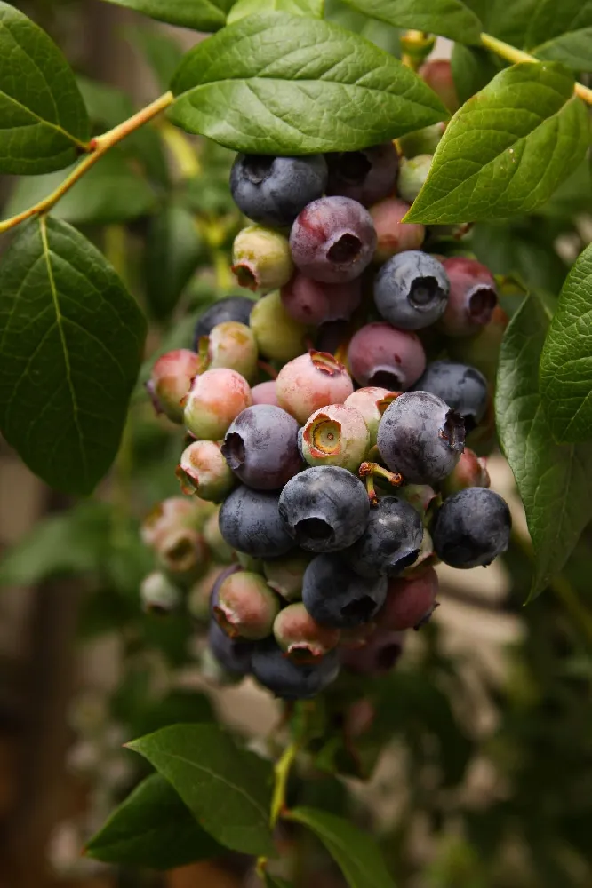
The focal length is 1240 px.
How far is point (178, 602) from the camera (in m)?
0.257
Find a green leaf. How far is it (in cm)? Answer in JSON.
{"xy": [298, 90], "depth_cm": 20.0}
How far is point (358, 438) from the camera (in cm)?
18.7
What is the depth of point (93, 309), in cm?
21.9
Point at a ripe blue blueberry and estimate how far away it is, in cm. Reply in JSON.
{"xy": [276, 186], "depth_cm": 19.9}
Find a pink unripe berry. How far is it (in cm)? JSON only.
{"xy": [320, 299], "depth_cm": 20.6}
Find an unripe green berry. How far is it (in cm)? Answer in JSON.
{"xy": [261, 258], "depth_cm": 20.4}
